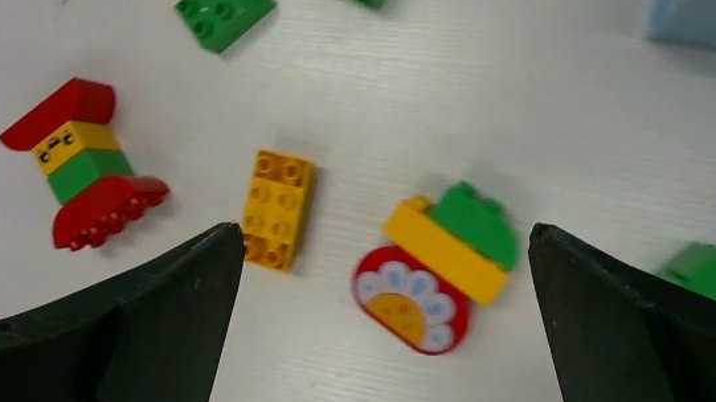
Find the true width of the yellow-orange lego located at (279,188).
1.3 in.
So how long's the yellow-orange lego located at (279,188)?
2.4 in.
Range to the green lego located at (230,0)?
11.4 in.
